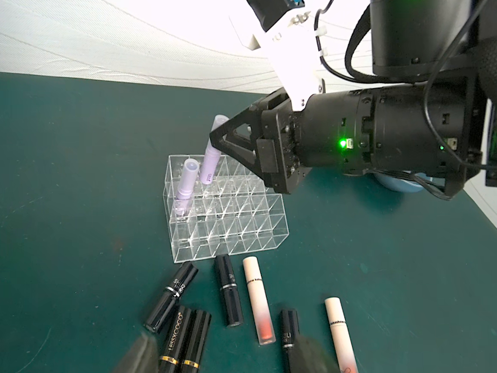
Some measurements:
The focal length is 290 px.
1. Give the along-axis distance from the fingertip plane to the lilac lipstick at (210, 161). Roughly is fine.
Approximately 21 cm.
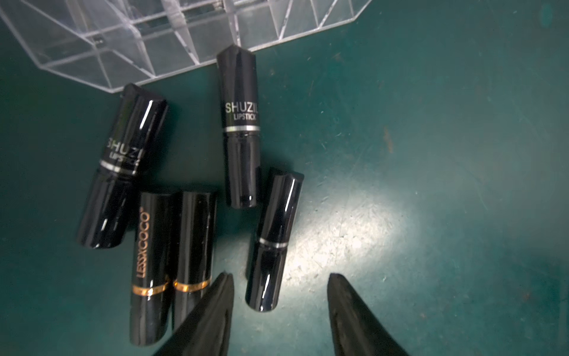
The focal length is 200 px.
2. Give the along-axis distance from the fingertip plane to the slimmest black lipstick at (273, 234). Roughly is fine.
Approximately 2 cm.
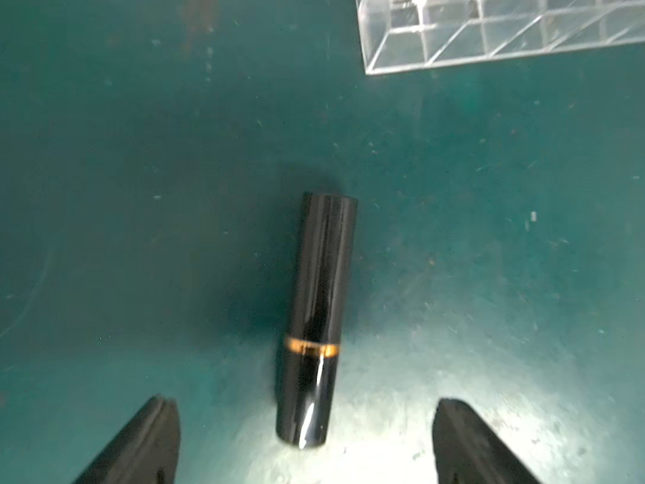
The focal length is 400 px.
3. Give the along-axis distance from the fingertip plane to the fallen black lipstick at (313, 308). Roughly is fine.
Approximately 4 cm.
